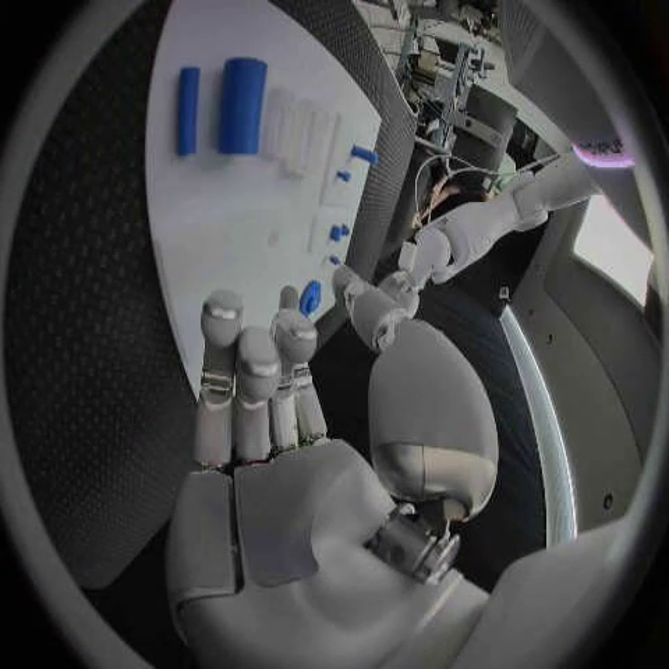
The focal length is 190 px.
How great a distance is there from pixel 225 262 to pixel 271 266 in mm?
71

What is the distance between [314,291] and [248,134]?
25.3 centimetres

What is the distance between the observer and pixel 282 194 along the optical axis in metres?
0.186

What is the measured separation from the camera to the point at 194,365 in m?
0.176

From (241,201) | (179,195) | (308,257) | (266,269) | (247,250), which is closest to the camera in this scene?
(179,195)

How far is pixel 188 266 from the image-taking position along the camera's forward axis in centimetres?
13.1

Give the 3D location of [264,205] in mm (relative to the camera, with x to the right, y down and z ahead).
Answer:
(-68, -107, 173)

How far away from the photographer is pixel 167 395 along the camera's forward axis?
0.516ft

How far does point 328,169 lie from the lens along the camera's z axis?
0.739 ft

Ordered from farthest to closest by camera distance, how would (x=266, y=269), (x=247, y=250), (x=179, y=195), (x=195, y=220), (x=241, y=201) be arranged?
1. (x=266, y=269)
2. (x=247, y=250)
3. (x=241, y=201)
4. (x=195, y=220)
5. (x=179, y=195)

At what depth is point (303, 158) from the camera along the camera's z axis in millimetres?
182

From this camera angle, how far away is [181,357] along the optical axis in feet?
0.516

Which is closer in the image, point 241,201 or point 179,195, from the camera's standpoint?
point 179,195

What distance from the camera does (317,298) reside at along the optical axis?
352 millimetres

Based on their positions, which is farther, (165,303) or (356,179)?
(356,179)

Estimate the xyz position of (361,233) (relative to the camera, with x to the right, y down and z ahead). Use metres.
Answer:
(0.086, -0.210, 0.464)

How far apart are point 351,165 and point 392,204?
40.8cm

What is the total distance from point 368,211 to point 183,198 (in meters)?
0.431

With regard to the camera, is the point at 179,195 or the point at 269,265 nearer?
the point at 179,195

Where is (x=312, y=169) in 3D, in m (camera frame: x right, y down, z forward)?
(-0.021, -0.168, 0.205)

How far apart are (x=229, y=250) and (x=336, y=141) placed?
7.34 inches

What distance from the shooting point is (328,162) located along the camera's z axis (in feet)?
0.720

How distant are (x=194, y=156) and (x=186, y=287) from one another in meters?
0.088
